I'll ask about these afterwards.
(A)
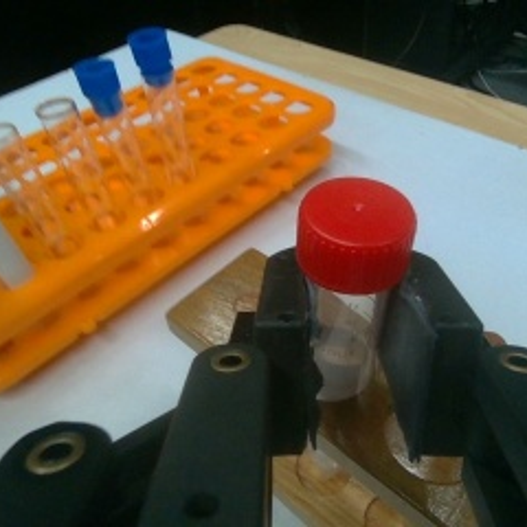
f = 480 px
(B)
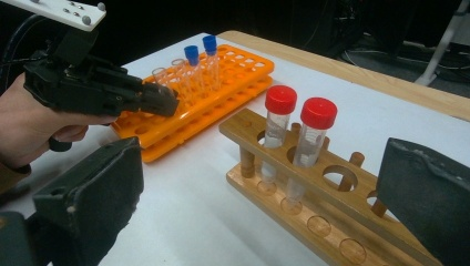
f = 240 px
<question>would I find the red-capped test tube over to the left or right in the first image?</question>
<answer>Right</answer>
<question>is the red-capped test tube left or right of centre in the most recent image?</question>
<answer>Right</answer>
